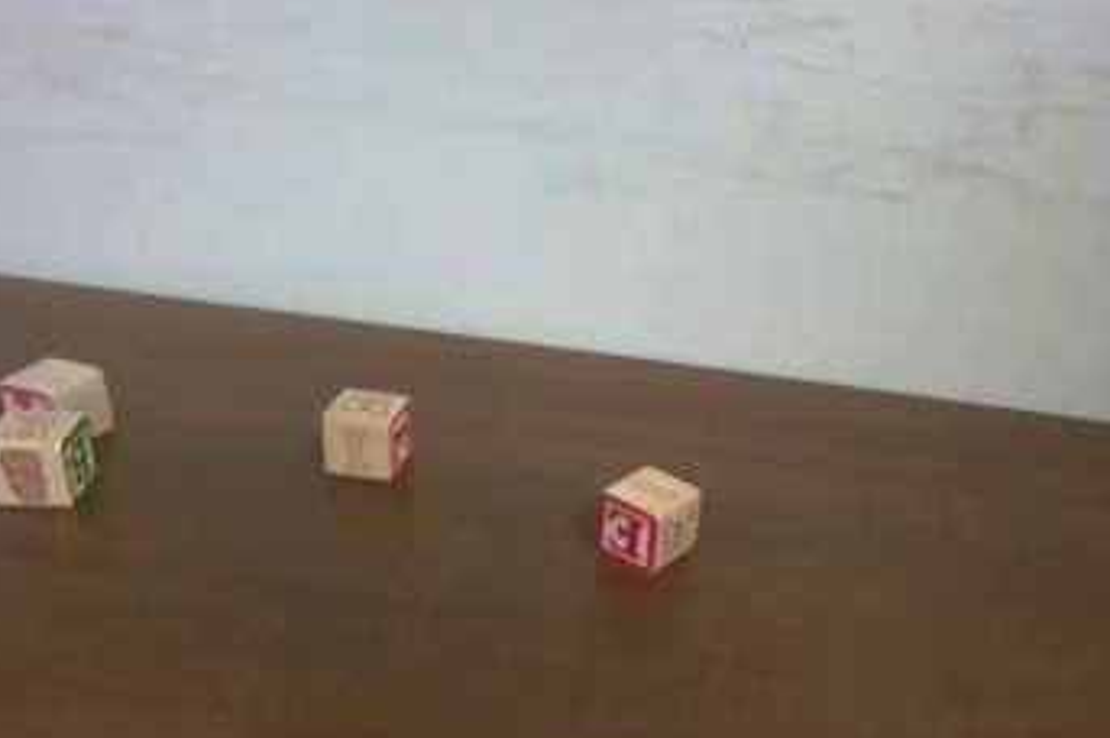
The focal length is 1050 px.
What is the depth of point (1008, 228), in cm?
58.4
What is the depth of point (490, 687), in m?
0.367
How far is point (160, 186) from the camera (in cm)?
60.9
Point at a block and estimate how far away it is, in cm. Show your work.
Position in the image: (40, 441)
Edge pixels: (37, 412), (37, 506)
Span in pixels = 506 - 412 = 94 px
Actual span: about 3.8 cm
Distance = focal length * actual span / span in pixels = 1050 * 3.8 / 94 = 42.4 cm
